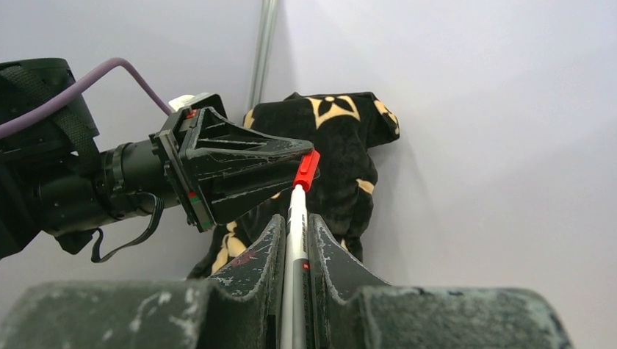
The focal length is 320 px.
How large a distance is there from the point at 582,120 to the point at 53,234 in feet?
2.666

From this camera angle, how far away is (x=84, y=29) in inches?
21.90

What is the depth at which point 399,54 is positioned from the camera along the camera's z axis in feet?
2.526

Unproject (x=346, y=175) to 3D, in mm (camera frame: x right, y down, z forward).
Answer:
(83, 3, 706)

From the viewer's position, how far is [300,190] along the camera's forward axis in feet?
0.562

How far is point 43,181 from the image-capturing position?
227mm

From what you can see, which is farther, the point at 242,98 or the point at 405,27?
the point at 242,98

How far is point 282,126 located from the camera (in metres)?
0.727

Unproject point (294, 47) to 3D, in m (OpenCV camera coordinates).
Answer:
(-0.042, -0.368, 0.921)

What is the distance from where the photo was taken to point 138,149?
0.241m

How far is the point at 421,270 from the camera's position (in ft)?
2.503

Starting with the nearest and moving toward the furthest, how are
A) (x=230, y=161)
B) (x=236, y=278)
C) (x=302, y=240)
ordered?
1. (x=236, y=278)
2. (x=302, y=240)
3. (x=230, y=161)

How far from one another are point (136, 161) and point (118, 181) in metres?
0.019

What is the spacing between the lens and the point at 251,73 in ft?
3.057

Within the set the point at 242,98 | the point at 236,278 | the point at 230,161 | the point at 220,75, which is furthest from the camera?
the point at 242,98

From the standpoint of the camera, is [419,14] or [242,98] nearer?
[419,14]

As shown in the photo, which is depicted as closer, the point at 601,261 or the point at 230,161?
the point at 230,161

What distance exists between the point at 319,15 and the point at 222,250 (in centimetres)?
66.9

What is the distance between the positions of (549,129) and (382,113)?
32.8 centimetres

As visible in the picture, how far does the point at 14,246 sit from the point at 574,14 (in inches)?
34.33

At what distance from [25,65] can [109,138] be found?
0.485 m

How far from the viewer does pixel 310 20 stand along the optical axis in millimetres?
890

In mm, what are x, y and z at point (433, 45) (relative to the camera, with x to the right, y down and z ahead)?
(288, -296, 730)
